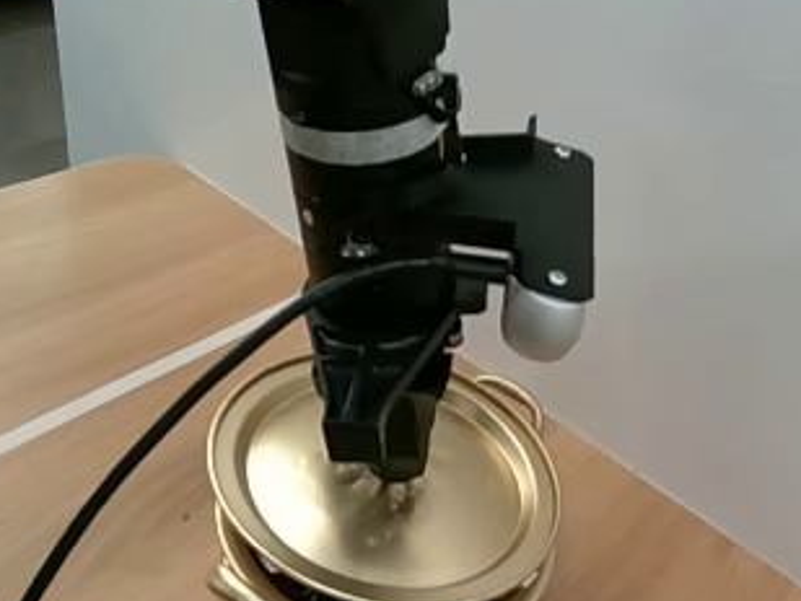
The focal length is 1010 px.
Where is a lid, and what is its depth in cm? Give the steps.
Pixel: (447, 540)
Endpoints: (212, 468), (559, 509)
Size in the image = √((559 - 212)² + (509 - 468)²) = 349 px
Real size ≈ 16.6 cm
Depth = focal length · real size / size in the image = 1010 · 16.6 / 349 = 48.0 cm
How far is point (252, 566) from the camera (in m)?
0.44
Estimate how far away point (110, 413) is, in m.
0.59
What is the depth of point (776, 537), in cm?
61.9
